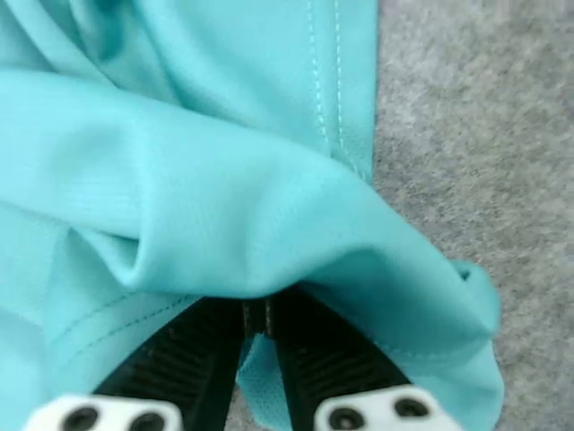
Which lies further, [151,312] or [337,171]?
[151,312]

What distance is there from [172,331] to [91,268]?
0.037 metres

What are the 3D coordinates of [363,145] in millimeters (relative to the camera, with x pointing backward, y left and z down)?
(-106, -22, -17)

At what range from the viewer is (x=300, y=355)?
90 mm

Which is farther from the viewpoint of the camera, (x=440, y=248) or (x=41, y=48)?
(x=440, y=248)

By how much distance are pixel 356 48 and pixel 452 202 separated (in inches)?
1.95

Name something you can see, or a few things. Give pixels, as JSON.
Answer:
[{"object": "teal shirt", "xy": [224, 206]}]

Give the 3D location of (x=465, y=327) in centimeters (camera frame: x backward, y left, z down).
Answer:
(-11.1, -5.1, 3.1)

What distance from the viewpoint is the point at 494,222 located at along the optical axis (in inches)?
4.58

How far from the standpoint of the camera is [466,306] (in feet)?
0.357

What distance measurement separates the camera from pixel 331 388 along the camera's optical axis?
8.1cm

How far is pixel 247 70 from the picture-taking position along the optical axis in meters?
0.100

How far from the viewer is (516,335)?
0.421 feet

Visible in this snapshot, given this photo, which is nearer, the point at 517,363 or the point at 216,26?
the point at 216,26

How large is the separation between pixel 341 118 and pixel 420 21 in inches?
1.15

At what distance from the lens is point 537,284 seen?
123 mm

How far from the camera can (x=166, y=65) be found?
0.101 m

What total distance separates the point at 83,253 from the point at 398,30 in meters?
0.102
